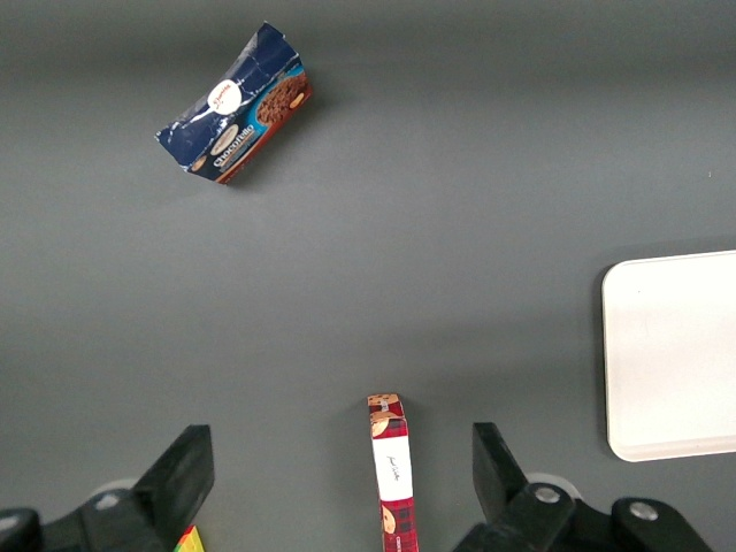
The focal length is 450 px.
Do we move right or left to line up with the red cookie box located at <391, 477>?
The red cookie box located at <391, 477>? right.
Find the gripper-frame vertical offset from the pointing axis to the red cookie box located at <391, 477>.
It's 226mm down.
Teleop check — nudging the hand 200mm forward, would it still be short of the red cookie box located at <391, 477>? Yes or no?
Yes.
